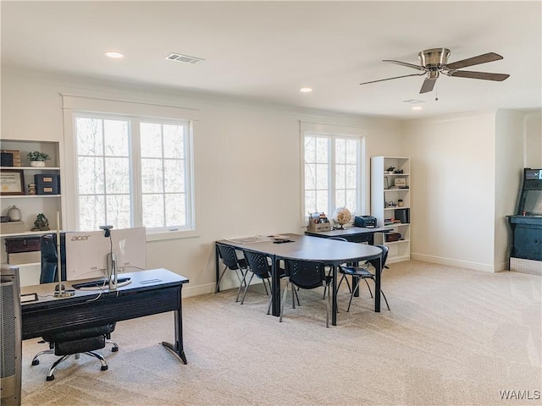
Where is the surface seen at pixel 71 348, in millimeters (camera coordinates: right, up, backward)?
(-1510, -1100, -3057)

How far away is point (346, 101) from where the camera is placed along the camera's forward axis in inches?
224

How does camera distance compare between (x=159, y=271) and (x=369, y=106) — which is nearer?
(x=159, y=271)

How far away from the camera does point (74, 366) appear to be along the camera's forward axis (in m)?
3.24

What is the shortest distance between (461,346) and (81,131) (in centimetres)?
441

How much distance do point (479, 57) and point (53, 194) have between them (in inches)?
159

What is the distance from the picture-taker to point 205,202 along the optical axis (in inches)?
208

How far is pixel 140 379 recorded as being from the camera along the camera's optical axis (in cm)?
304

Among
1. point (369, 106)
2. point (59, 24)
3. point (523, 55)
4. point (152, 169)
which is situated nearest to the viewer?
point (59, 24)

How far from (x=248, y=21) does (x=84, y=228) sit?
9.89 feet

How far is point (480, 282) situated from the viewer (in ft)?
18.9

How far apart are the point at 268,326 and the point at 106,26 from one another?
302 cm

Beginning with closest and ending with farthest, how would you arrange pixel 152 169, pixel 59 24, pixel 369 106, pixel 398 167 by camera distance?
pixel 59 24
pixel 152 169
pixel 369 106
pixel 398 167

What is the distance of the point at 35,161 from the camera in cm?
403

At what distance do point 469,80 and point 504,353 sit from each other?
2.88 m

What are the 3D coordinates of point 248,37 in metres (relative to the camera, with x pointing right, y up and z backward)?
(-0.17, 1.27, -3.10)

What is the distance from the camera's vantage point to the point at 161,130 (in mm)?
5035

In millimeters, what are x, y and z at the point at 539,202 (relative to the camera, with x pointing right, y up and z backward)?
(4345, 7, -6543)

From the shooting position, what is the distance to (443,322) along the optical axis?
4164mm

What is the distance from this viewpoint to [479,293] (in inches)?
205

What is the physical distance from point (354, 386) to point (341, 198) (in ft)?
14.0

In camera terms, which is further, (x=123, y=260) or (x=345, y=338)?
(x=345, y=338)

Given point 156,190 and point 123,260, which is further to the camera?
point 156,190
